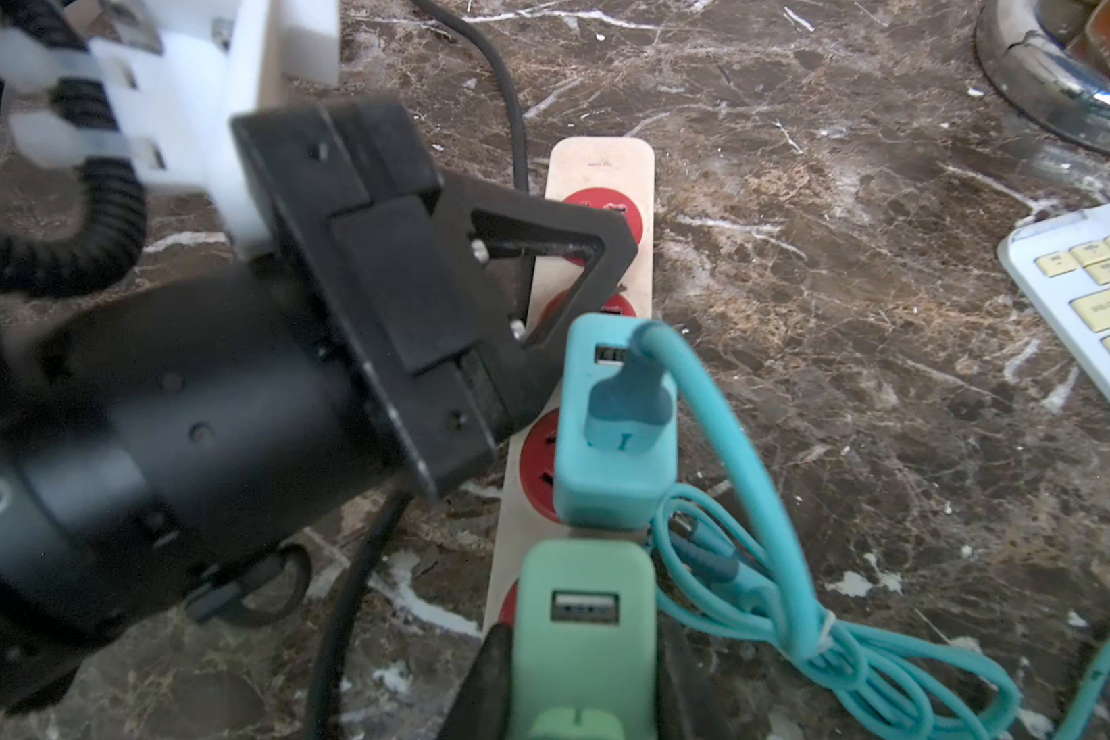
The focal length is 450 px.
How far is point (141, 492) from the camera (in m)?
0.07
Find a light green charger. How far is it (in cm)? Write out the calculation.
Location: (573, 591)
Edges: (512, 667), (655, 667)
Size in pixels = 655 − 512 = 143 px
Actual size ≈ 2.4 cm
Distance = focal length × actual size ÷ size in pixels = 450 × 2.4 ÷ 143 = 7.6 cm
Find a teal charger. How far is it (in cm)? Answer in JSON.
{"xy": [614, 453], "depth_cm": 9.0}
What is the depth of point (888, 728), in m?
0.13
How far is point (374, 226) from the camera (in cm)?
7.4
